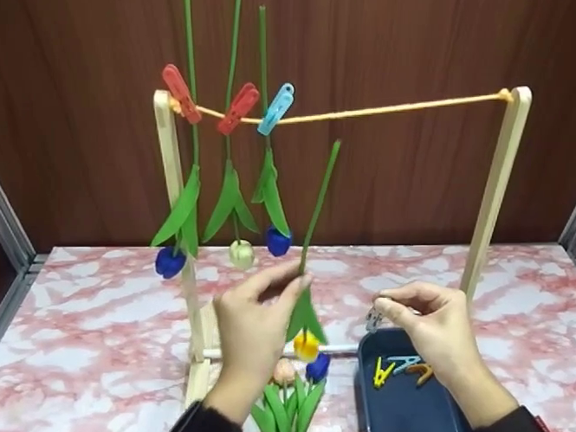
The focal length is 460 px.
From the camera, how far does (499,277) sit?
89.9 cm

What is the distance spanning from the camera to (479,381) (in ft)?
1.424

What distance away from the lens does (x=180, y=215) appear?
526 millimetres

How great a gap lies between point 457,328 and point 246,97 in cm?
32.4

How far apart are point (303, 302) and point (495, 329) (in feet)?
1.523

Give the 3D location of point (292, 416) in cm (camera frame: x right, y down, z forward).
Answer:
(0.7, 29.9, 65.6)

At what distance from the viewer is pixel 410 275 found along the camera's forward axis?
3.005 feet

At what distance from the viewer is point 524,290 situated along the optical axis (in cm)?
86.9

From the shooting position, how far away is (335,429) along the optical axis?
0.651m

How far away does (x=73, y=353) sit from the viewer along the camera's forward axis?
2.530 feet

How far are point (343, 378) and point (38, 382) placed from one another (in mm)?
484

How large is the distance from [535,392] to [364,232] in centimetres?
45.7

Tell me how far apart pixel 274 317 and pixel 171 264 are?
0.544 feet

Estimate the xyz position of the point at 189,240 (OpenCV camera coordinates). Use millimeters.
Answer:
(-116, 31, 551)

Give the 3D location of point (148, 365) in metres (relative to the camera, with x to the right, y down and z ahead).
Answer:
(-0.229, 0.246, 0.746)

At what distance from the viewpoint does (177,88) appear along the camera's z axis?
46.1cm

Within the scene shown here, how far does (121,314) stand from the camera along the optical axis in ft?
2.732
